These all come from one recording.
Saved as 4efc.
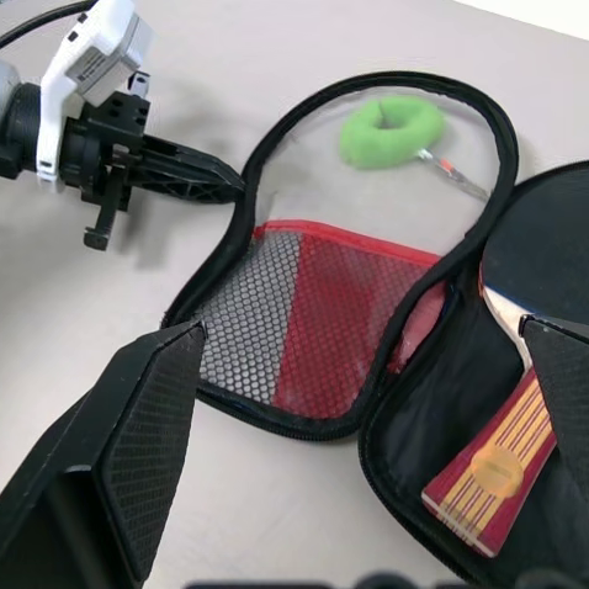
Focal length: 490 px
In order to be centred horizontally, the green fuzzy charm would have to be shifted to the left.
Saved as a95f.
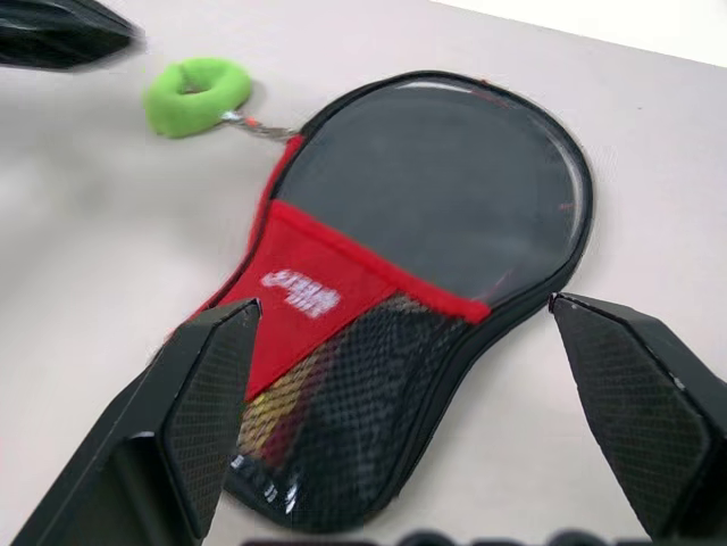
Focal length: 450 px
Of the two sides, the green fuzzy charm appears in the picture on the left.
